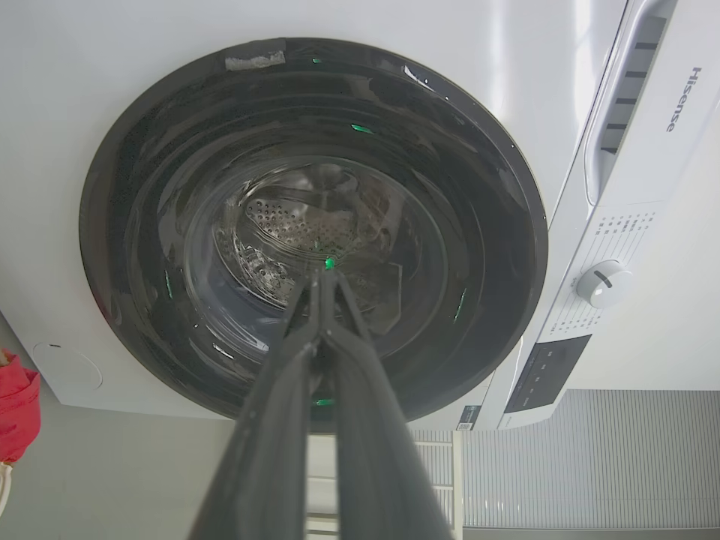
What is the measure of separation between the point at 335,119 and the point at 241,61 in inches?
3.64

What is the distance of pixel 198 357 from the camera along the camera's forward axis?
1.527 feet

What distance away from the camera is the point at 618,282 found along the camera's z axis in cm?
45.5

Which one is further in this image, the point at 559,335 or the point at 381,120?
the point at 559,335

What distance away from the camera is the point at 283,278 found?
0.48 m

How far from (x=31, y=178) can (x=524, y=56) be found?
20.20 inches

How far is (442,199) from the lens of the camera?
0.36 meters

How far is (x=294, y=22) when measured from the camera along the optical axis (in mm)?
293

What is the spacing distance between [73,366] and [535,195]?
2.137 feet

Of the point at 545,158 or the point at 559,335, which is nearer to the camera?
the point at 545,158

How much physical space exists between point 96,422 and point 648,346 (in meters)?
0.98

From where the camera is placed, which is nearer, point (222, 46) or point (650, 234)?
point (222, 46)

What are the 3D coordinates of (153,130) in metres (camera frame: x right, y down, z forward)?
(-0.188, -0.127, 0.316)

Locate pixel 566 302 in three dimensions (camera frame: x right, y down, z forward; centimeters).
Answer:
(26.4, 4.1, 49.0)

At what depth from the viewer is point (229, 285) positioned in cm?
47.0

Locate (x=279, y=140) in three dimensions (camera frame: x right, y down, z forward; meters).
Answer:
(-0.075, -0.120, 0.333)

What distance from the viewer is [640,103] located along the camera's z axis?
1.131 ft

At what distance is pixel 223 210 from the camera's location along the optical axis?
38.7 centimetres

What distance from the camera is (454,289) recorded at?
1.413 feet

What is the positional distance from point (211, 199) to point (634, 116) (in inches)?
16.42

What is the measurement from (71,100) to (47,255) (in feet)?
0.67
